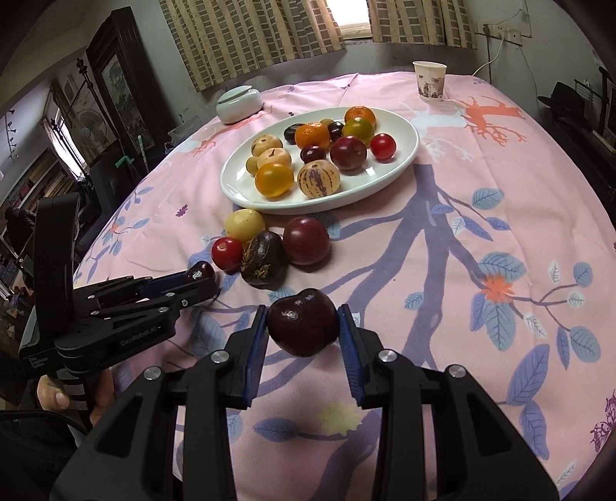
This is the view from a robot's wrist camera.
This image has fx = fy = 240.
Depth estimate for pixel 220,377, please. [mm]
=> 68 millimetres.
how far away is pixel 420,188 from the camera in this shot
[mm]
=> 216 millimetres.
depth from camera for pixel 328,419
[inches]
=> 4.3 inches.
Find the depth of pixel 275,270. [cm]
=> 18.0 centimetres.
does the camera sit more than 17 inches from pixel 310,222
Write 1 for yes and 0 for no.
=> 0
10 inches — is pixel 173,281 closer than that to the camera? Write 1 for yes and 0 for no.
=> 1
